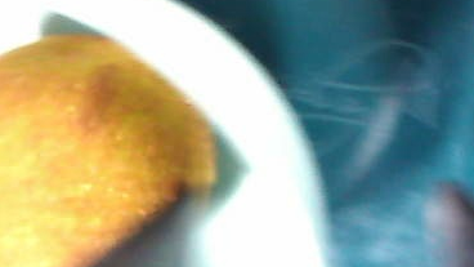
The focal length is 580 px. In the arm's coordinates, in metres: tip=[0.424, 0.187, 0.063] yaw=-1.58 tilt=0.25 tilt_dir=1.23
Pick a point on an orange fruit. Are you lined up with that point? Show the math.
Orange fruit: at (68, 143)
Going straight down, the gripper lands at: (322, 201)
Gap right in the picture ≈ -0.042 m
Gap up in the picture ≈ 0.019 m
Picture right, in the arm's axes = (cos(yaw), sin(yaw)) = (cos(-1.58), sin(-1.58)) = (-0.009, -1.000)
Picture up, in the arm's axes = (-sin(yaw), cos(yaw)) = (1.000, -0.009)
Move = gap right * picture right + gap up * picture up = -0.042 * (-0.009, -1.000) + 0.019 * (1.000, -0.009) = (0.019, 0.042) m
Goal = tip + move = (0.424, 0.187) + (0.019, 0.042) = (0.443, 0.229) m
Length of the move = sqrt(0.019^2 + 0.042^2) = 0.046 m
Lined up (within 0.02 m)? 0.046 >= 0.02, so no
